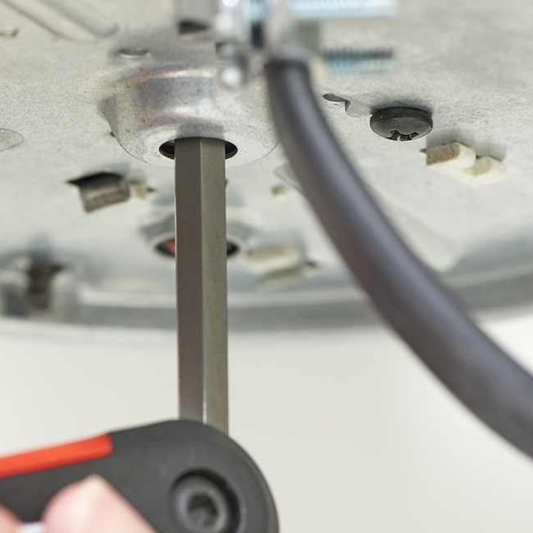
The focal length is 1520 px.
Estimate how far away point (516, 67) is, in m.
0.206
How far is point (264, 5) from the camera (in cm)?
17.4
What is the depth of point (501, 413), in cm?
16.5
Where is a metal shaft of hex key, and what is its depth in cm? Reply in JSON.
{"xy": [201, 280], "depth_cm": 22.2}
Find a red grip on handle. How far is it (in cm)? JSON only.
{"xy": [5, 464], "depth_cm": 18.1}
